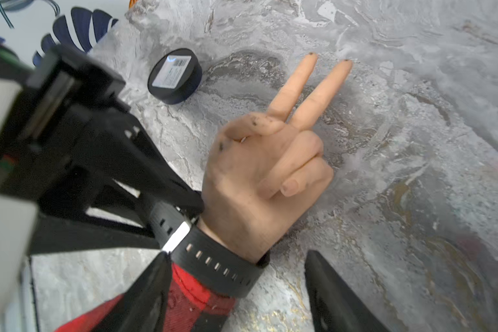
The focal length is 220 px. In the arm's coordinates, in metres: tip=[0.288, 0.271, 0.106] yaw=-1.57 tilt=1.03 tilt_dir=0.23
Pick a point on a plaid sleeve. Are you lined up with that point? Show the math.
Plaid sleeve: at (197, 310)
Spot straight below the gripper: (282, 270)
Offset right in the image: about -0.048 m
Offset up in the image: about -0.022 m
Image right, in the arm's axes = (cos(yaw), sin(yaw)) = (cos(-1.57), sin(-1.57)) = (0.001, -1.000)
Image up, in the arm's axes = (-sin(yaw), cos(yaw)) = (1.000, 0.001)
Move = offset right * image right + offset up * image up = -0.048 * (0.001, -1.000) + (-0.022) * (1.000, 0.001) = (-0.022, 0.048) m
Goal = tip + move = (0.288, 0.271) + (-0.022, 0.048) = (0.266, 0.319) m
Distance to move = sqrt((-0.022)^2 + 0.048^2) = 0.053 m
Lined up (within 0.02 m)? 0.053 >= 0.02, so no
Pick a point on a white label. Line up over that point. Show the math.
White label: at (174, 66)
Spot straight below the gripper: (282, 270)
Offset right in the image: about -0.130 m
Offset up in the image: about 0.235 m
Image right, in the arm's axes = (cos(yaw), sin(yaw)) = (cos(-1.57), sin(-1.57)) = (0.001, -1.000)
Image up, in the arm's axes = (-sin(yaw), cos(yaw)) = (1.000, 0.001)
Move = offset right * image right + offset up * image up = -0.130 * (0.001, -1.000) + 0.235 * (1.000, 0.001) = (0.235, 0.130) m
Goal = tip + move = (0.288, 0.271) + (0.235, 0.130) = (0.523, 0.401) m
Distance to move = sqrt(0.235^2 + 0.130^2) = 0.269 m
Lined up to begin with (within 0.02 m)? 0.269 >= 0.02, so no
